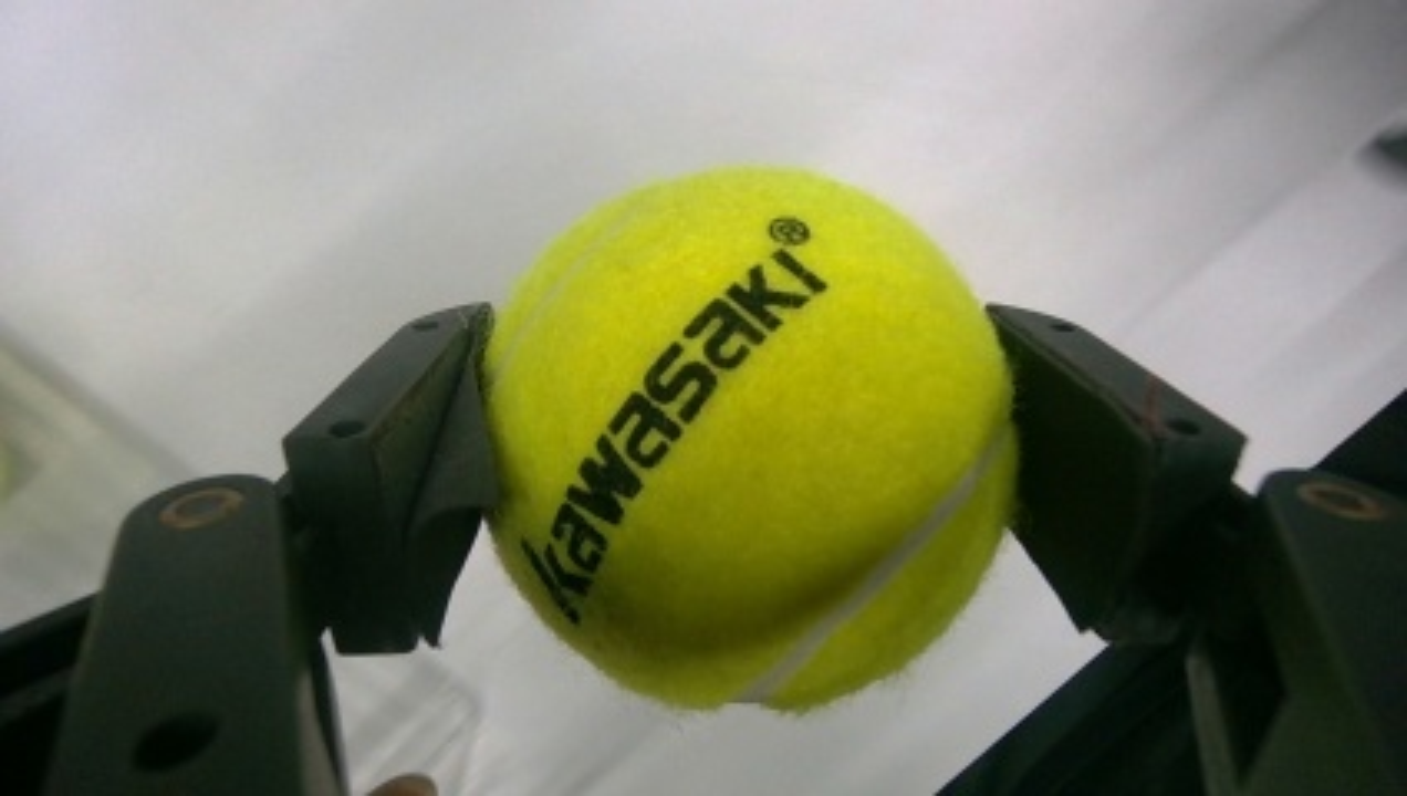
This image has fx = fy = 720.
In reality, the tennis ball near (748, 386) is 6.1 centimeters wide.
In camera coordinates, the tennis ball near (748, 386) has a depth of 7.3 centimeters.
